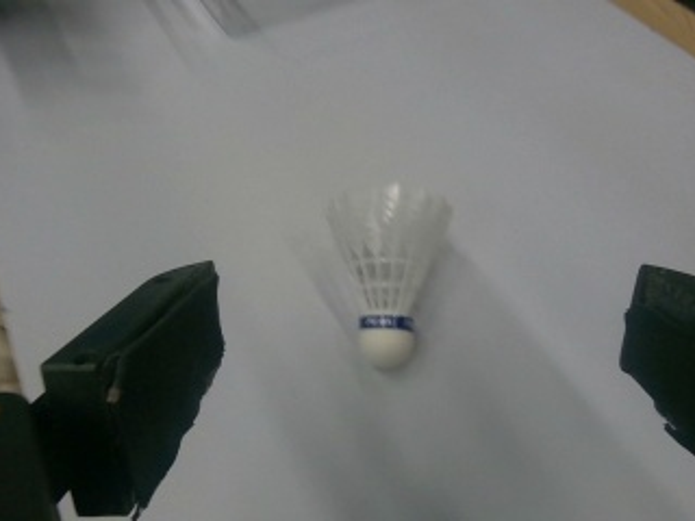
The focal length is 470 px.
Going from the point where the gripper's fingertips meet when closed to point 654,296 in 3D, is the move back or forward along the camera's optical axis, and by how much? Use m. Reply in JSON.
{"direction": "back", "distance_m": 0.037}

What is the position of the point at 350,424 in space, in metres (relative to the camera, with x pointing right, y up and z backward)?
(0.002, -0.074, -0.214)

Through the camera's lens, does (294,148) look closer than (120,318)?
No

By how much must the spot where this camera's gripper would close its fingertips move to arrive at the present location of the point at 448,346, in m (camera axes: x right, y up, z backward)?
(0.036, -0.036, -0.121)

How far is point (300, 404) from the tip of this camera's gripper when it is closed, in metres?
0.128

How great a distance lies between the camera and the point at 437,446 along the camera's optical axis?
209 millimetres

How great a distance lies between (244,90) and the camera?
332 millimetres

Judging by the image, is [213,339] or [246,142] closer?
[213,339]

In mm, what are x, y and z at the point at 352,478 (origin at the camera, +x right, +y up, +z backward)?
(3, -94, -202)

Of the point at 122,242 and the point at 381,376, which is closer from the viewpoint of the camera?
the point at 381,376

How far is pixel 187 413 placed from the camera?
3.12 inches

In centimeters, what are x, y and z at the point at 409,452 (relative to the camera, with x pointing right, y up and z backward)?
(2.8, -8.5, -20.7)

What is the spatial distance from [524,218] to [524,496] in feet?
0.494

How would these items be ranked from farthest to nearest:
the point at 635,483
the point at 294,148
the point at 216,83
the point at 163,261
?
1. the point at 216,83
2. the point at 294,148
3. the point at 163,261
4. the point at 635,483

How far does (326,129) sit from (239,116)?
0.059 metres

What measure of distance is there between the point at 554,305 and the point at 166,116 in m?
0.269

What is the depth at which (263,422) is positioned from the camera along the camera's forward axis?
0.705ft

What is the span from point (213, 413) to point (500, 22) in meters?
0.360

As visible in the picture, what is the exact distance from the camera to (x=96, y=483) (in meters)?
0.065

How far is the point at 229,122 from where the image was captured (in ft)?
1.033

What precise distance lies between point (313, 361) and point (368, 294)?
4.3 cm

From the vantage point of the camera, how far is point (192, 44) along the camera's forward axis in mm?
358

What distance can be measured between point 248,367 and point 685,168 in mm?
298

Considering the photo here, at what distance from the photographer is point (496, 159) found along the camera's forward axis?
0.979 ft

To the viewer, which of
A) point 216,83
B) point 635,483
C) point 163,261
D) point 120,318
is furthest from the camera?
point 216,83

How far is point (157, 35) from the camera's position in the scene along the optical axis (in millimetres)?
363

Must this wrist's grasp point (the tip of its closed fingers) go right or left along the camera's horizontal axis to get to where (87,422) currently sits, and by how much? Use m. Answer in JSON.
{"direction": "left", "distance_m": 0.048}
